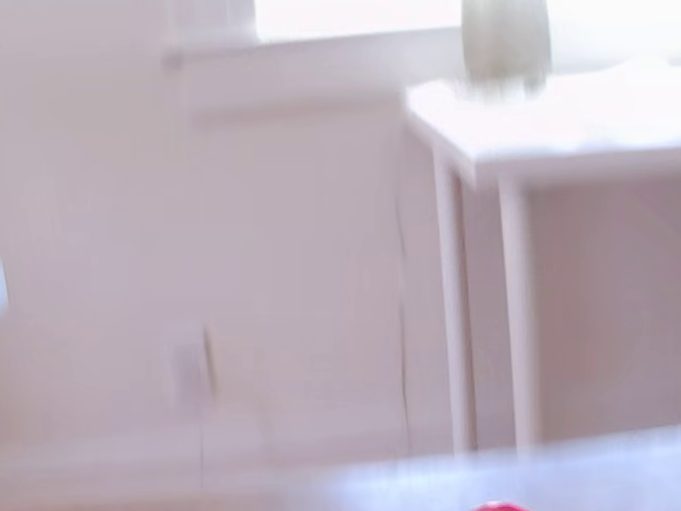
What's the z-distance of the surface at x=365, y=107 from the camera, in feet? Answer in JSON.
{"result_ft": 6.6}

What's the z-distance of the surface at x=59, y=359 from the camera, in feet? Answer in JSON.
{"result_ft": 6.7}

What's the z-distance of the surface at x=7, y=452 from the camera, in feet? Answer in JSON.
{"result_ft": 6.8}

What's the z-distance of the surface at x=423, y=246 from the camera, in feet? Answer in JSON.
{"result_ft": 6.8}

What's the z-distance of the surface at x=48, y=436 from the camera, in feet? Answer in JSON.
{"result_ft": 6.8}

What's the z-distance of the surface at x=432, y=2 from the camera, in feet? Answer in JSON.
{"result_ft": 6.6}

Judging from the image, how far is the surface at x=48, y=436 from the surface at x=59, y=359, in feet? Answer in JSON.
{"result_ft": 0.5}

